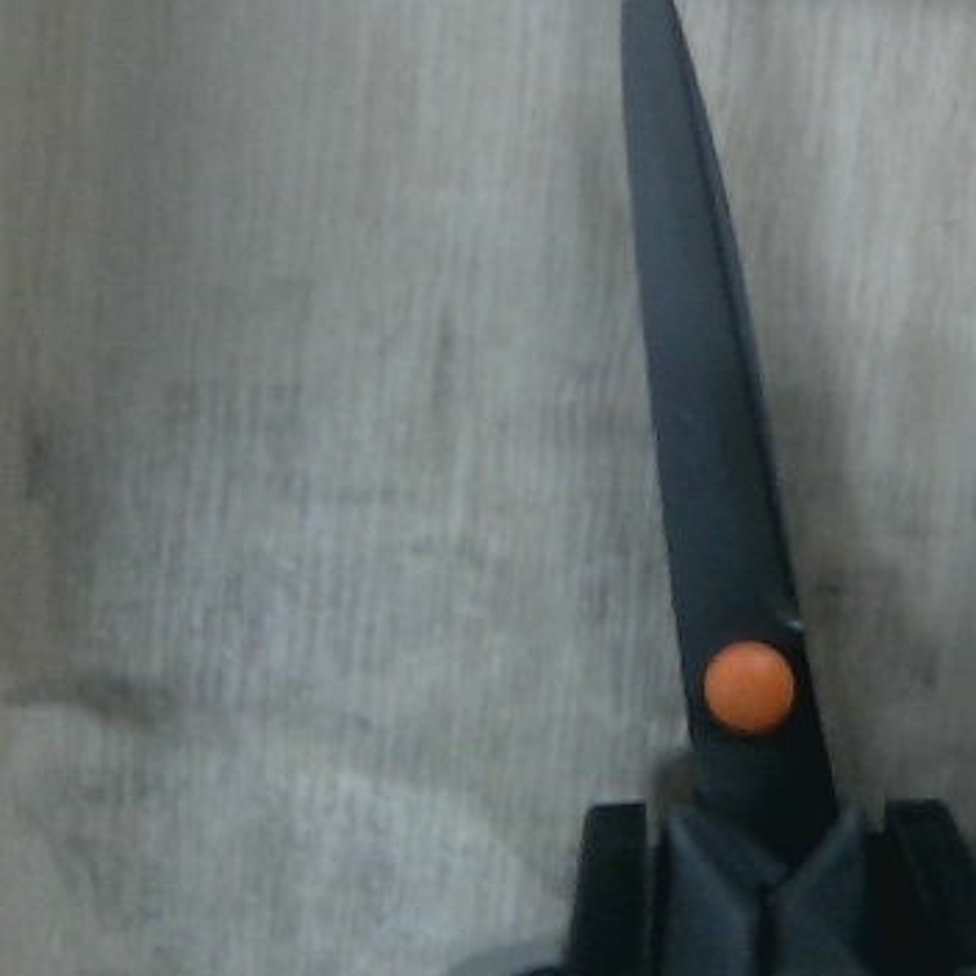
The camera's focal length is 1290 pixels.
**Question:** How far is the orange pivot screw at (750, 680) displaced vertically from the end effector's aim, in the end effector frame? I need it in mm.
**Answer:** Up by 29 mm

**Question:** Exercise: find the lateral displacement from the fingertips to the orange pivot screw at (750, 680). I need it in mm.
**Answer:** Left by 3 mm

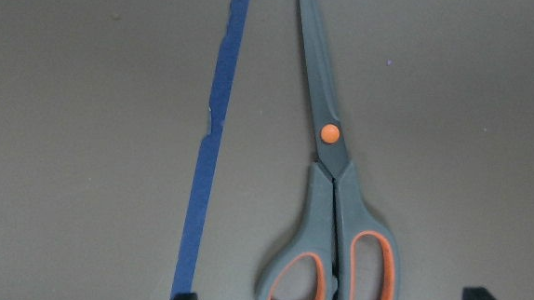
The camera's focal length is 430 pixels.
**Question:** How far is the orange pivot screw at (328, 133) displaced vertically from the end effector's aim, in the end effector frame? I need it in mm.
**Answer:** Up by 55 mm

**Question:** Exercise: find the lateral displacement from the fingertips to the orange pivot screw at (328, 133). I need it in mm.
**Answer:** Right by 5 mm

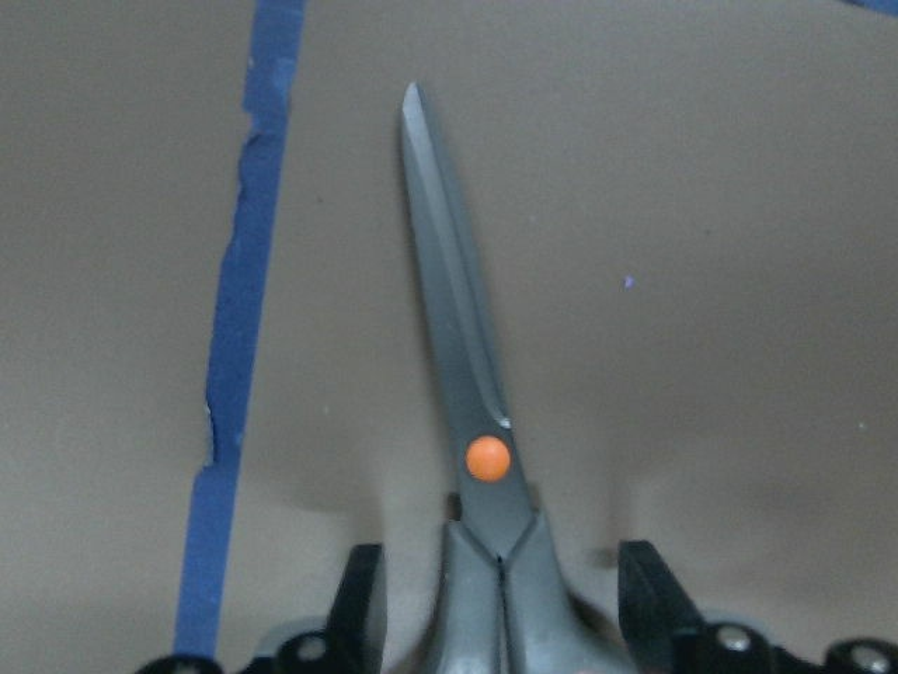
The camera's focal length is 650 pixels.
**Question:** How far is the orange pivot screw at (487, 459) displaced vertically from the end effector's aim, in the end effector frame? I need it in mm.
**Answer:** Up by 33 mm

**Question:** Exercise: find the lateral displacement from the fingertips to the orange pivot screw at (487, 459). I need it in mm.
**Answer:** Left by 4 mm

